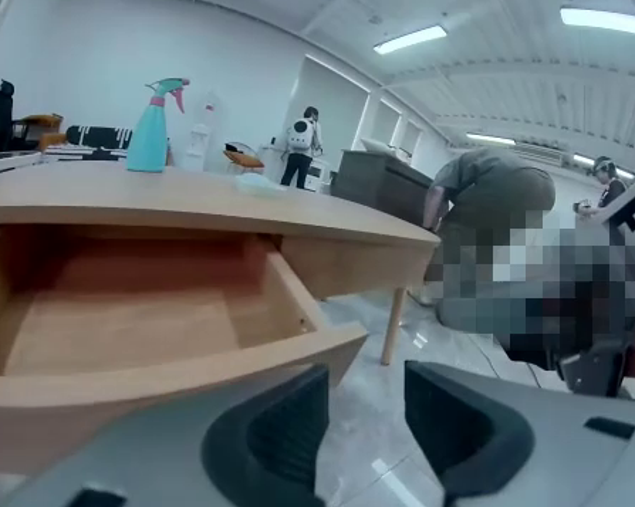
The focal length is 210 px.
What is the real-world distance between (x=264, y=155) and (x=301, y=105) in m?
1.217

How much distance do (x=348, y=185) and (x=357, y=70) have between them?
144.49 inches

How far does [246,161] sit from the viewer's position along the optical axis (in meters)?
2.859

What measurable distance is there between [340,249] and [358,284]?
0.095 meters

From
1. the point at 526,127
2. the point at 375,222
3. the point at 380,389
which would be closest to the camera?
the point at 375,222

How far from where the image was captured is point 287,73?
297.8cm

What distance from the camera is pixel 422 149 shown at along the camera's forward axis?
476.7 cm

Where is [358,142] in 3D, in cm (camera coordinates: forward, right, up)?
(412.8, 77.7, 231.8)

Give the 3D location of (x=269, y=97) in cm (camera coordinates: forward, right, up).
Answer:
(304.5, -86.2, 245.2)

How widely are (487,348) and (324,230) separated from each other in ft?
3.414

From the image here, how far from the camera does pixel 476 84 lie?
2362 millimetres

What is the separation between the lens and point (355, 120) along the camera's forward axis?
12.902 feet

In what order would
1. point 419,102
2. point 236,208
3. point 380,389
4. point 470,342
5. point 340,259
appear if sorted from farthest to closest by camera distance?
1. point 419,102
2. point 470,342
3. point 380,389
4. point 340,259
5. point 236,208

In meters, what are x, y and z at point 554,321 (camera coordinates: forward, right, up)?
(0.085, 0.156, -0.047)

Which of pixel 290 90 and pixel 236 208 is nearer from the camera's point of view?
pixel 236 208

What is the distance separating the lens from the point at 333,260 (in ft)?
1.083

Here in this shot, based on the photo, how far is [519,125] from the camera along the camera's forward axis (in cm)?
260.6

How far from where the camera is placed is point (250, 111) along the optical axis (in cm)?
302.0

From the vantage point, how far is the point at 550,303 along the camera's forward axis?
0.085 m

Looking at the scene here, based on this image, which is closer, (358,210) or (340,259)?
(340,259)

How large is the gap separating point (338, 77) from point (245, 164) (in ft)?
8.186

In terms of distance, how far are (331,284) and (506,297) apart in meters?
0.267

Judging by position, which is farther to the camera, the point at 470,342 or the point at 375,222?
the point at 470,342
